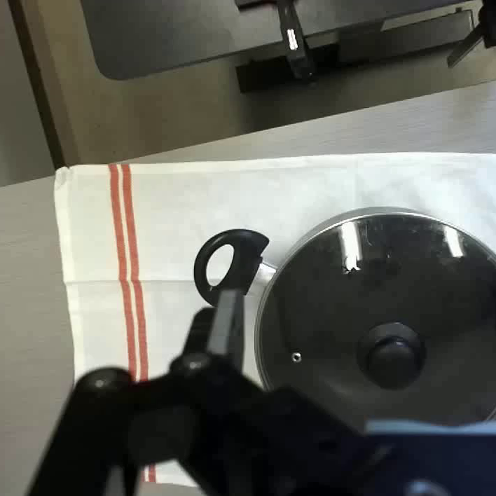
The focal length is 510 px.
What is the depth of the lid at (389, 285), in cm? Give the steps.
Actual size ≈ 20.5 cm
Endpoints: (388, 208), (391, 419)
Size in pixels = √((391 - 388)² + (419 - 208)²) = 211 px
Distance from the camera = focal length · actual size / size in pixels = 510 · 20.5 / 211 = 49.5 cm
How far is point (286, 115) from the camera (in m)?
1.40
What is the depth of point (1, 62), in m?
1.33
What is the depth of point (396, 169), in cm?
55.0
